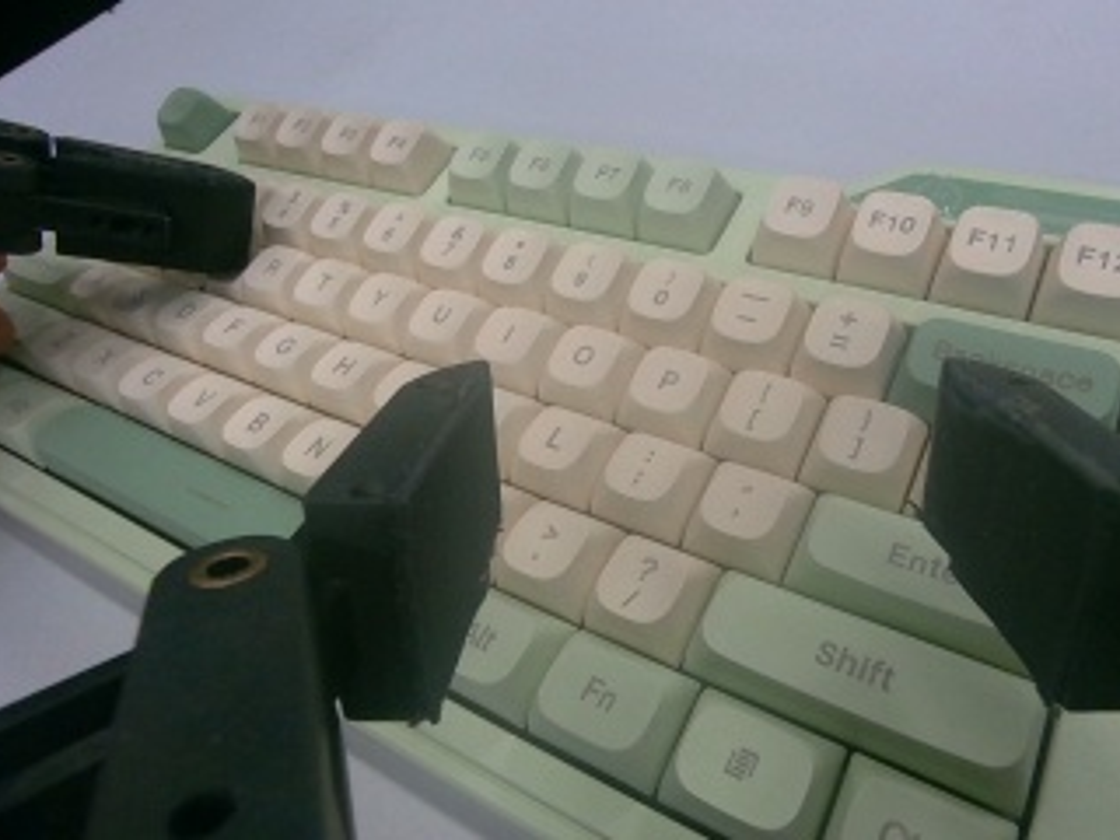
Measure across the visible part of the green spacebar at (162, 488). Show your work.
Real size ≈ 1.7 cm
Opposite edges: (146, 521), (184, 446)
Size in pixels = √((184 - 146)² + (521 - 446)²) = 84 px
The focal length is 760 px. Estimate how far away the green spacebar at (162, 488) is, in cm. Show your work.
Distance = focal length × real size / size in pixels = 760 × 1.7 / 84 = 15.4 cm
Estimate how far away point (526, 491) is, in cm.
14.2
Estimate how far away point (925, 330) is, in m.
0.134
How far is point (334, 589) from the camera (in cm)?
6.9
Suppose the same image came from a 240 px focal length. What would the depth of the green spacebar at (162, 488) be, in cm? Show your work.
Distance = focal length × real size / size in pixels = 240 × 1.7 / 84 = 4.9 cm
